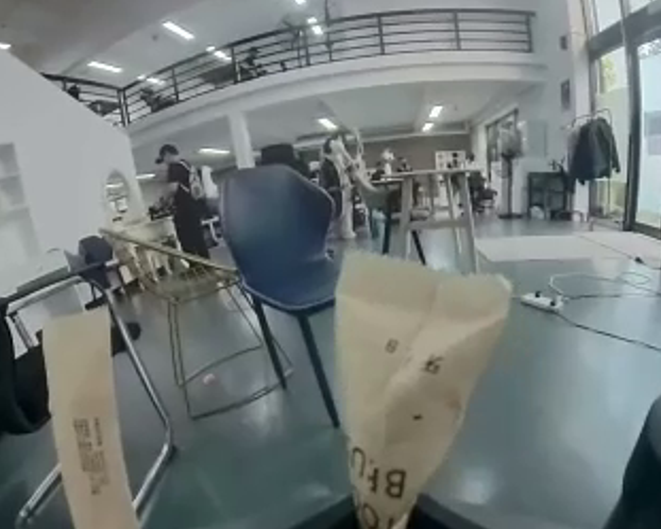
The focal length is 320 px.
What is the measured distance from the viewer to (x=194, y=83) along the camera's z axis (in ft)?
19.252

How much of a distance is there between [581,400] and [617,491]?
1.261ft

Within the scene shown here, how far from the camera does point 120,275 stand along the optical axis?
3.604m

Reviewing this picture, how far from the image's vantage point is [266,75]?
5574 mm

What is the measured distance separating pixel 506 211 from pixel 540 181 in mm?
783

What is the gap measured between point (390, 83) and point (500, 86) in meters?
1.960

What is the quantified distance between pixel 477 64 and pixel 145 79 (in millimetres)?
5813

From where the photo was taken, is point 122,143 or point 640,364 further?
point 122,143

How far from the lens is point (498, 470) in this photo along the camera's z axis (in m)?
0.633

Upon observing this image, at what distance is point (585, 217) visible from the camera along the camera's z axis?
3.910 meters

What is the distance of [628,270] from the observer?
5.980 feet

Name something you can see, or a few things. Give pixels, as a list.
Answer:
- tan paper wrapper (402, 379)

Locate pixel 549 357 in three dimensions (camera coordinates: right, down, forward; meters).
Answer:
(0.880, 0.350, 1.058)

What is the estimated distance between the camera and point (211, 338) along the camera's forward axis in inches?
74.35

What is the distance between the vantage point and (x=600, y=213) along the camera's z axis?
373.2 cm

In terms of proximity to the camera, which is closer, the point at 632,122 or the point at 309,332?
the point at 309,332

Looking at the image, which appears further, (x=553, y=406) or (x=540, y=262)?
(x=540, y=262)

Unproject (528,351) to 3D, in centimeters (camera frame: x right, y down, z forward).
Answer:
(82.3, 34.1, 113.5)
